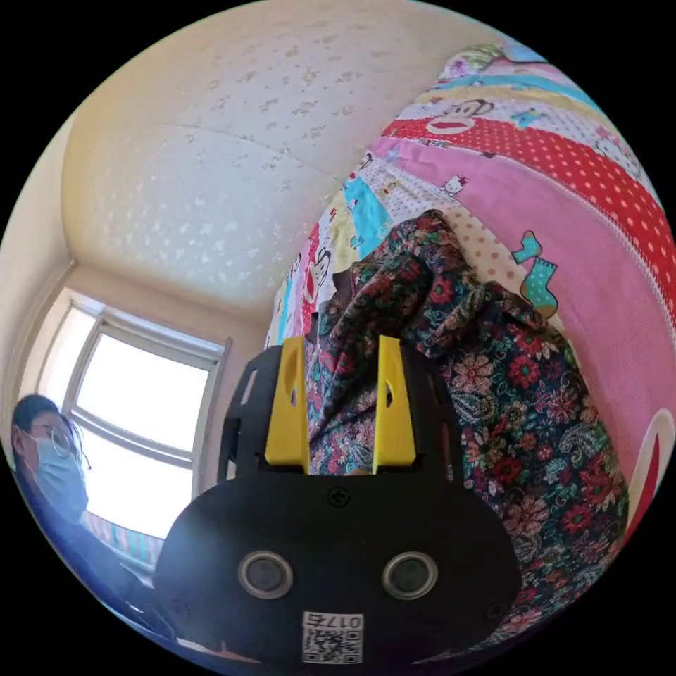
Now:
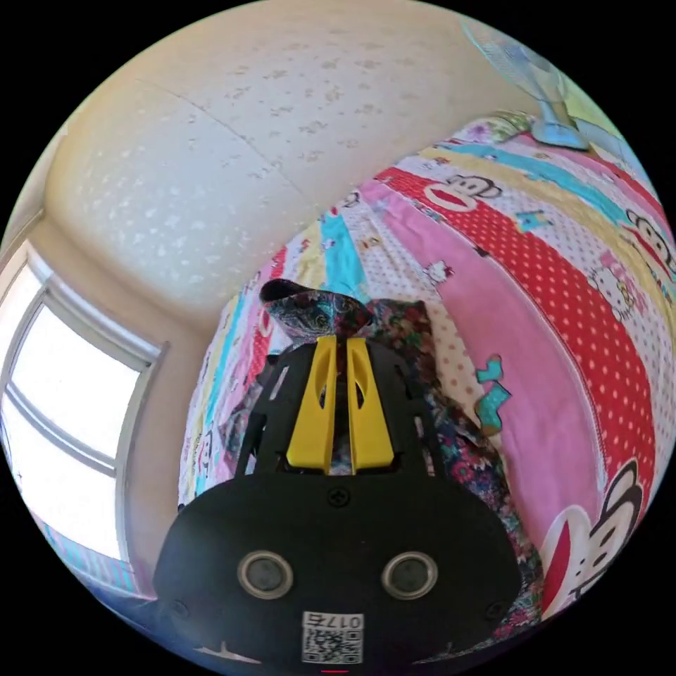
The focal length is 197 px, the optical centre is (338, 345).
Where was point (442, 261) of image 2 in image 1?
[456, 175]
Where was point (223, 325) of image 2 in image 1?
[277, 310]
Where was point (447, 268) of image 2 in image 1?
[461, 179]
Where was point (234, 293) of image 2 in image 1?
[282, 280]
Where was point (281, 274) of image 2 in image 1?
[317, 247]
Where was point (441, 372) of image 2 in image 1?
[474, 265]
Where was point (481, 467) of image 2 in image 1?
[545, 355]
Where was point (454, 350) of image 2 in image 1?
[484, 242]
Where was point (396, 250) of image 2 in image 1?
[413, 183]
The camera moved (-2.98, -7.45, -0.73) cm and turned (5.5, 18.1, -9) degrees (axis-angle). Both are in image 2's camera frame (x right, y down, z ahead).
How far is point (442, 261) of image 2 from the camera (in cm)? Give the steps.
Same point in image 1: (456, 175)
Lens distortion: too large to triangulate
Depth ≈ 28.7 cm
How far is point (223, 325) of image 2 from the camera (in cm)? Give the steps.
Same point in image 1: (277, 310)
Lens distortion: too large to triangulate
Depth ≈ 96.5 cm
